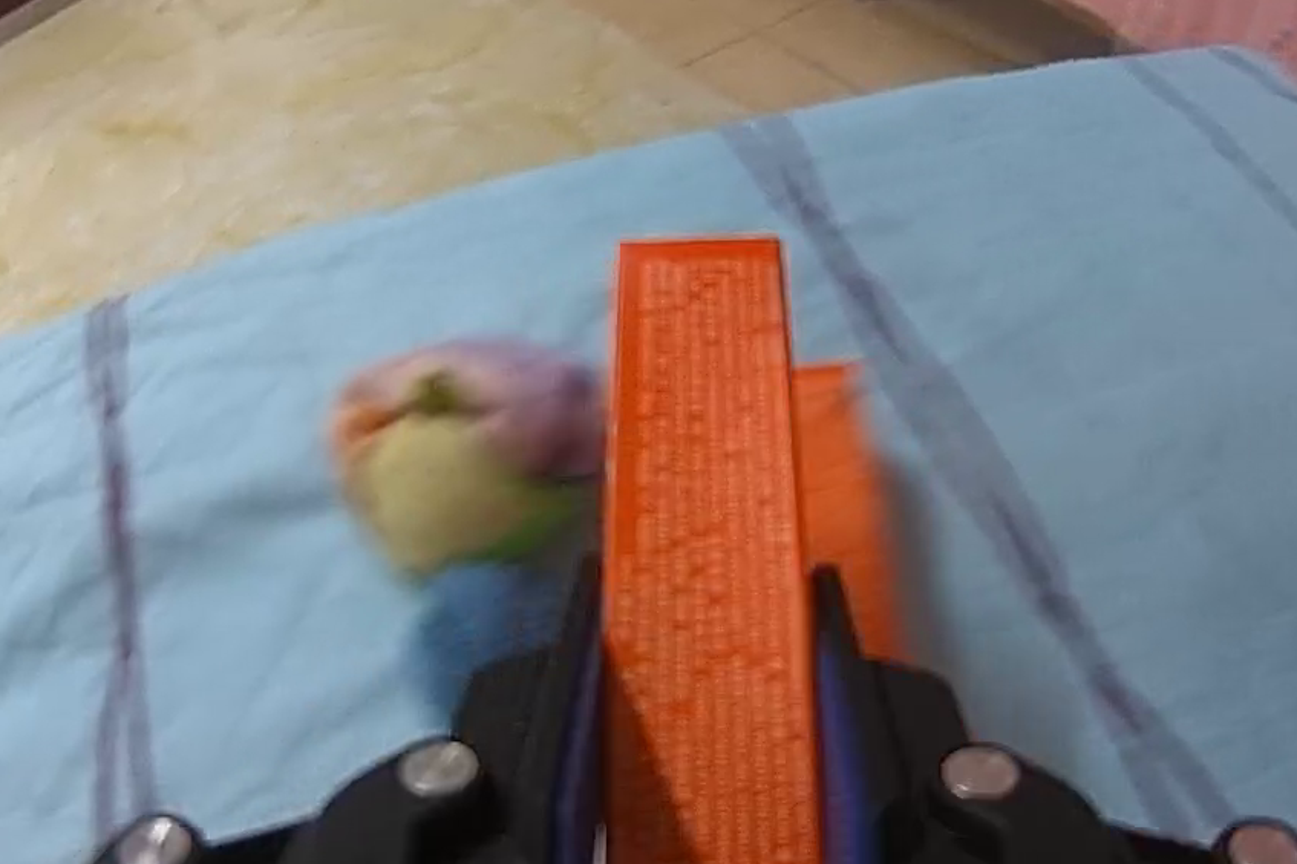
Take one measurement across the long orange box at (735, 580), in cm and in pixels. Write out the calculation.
Real size ≈ 2.3 cm
Edge pixels: (606, 577), (811, 583)
Apparent size = sqrt((811 - 606)^2 + (583 - 577)^2) = 205 px
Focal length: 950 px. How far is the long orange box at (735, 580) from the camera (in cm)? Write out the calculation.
Distance = focal length * real size / apparent size = 950 * 2.3 / 205 = 10.7 cm
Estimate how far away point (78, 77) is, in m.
1.667
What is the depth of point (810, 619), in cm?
10.4
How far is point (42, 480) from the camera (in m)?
0.199
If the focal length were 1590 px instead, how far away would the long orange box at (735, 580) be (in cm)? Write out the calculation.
Distance = focal length * real size / apparent size = 1590 * 2.3 / 205 = 17.8 cm
